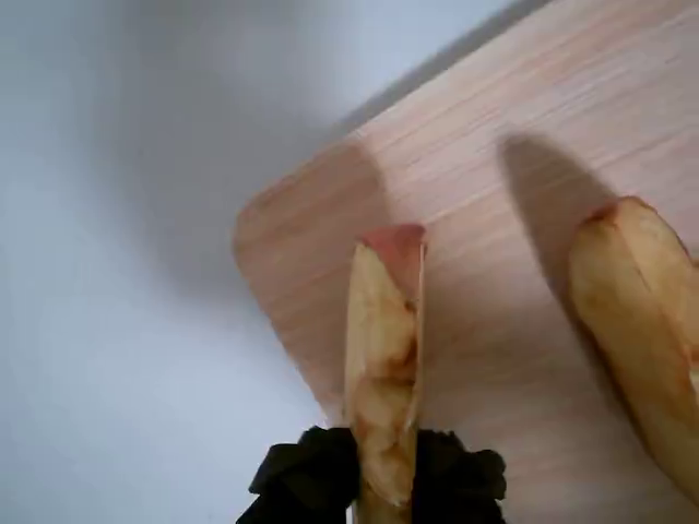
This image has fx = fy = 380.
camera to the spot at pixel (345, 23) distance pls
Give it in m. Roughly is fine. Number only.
0.11

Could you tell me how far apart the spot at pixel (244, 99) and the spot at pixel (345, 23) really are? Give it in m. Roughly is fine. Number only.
0.04

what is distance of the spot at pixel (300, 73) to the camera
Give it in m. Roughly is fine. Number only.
0.11

